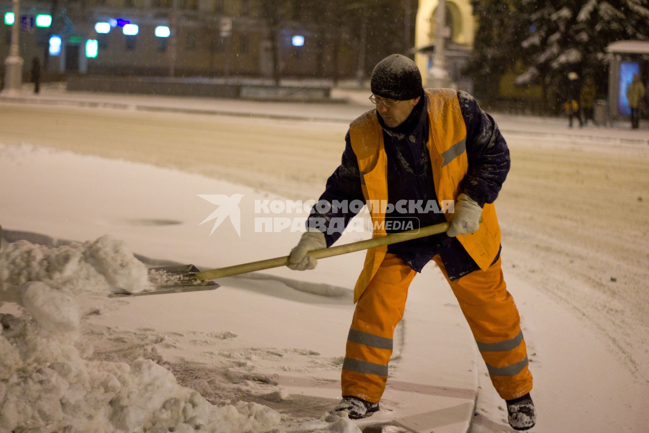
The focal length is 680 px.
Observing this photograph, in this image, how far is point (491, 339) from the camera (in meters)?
2.88

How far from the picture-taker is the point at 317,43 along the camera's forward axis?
5216 cm

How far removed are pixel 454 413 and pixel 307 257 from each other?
3.04 ft

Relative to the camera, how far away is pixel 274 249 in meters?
5.41

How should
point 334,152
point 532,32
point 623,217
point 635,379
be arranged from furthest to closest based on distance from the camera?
point 532,32, point 334,152, point 623,217, point 635,379

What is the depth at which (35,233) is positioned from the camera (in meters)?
5.23

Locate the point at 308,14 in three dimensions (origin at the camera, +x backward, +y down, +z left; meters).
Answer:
(-48.47, -14.39, 1.17)

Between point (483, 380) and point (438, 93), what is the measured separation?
1.49 m

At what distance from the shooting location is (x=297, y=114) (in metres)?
19.6

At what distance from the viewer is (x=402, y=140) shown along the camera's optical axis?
2.81 m

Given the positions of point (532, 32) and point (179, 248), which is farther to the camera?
point (532, 32)

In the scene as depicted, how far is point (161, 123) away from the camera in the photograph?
1566cm

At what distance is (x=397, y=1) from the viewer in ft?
170

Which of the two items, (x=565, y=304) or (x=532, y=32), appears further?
(x=532, y=32)

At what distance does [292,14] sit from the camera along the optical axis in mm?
45531

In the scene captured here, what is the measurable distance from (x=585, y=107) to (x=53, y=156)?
1483cm

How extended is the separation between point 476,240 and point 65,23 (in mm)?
47570

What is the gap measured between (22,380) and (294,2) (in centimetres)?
4326

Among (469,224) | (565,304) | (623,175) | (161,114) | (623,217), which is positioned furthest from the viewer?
(161,114)

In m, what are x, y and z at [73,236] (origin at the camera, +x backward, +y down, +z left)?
(-5.26, 0.16, 1.94)

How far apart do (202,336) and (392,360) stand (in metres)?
1.04

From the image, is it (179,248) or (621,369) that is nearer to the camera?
(621,369)

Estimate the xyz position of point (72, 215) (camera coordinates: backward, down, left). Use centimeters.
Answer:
(-612, -1, 227)
